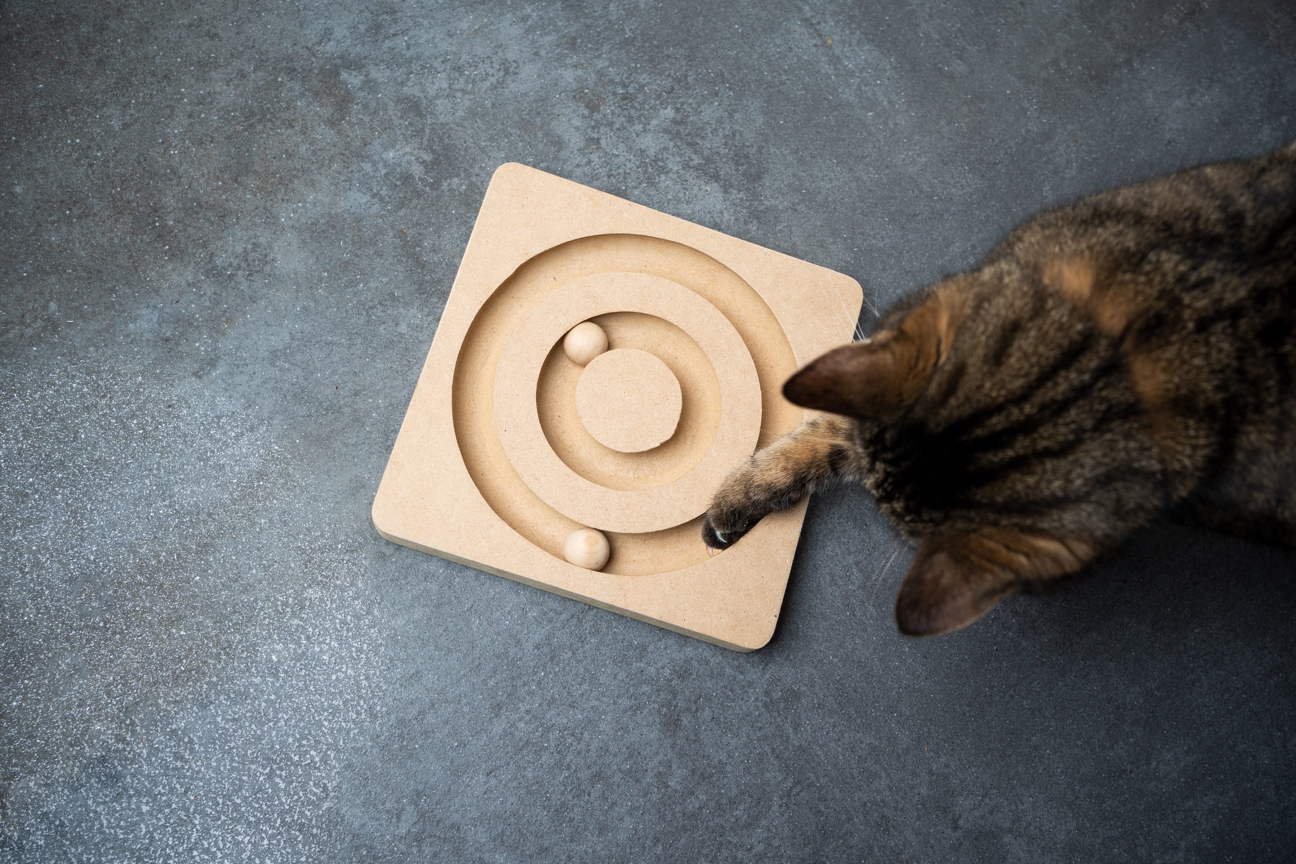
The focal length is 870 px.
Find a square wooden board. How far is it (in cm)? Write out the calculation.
Location: (556, 459)
Edges: (587, 603), (630, 202)
Apparent size = sqrt((630 - 587)^2 + (603 - 202)^2) = 403 px
Actual size: about 23.0 cm
Depth = focal length * actual size / apparent size = 870 * 23.0 / 403 = 49.7 cm
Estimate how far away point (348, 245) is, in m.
0.52
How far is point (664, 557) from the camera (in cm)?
50.4
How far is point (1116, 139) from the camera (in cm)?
56.5
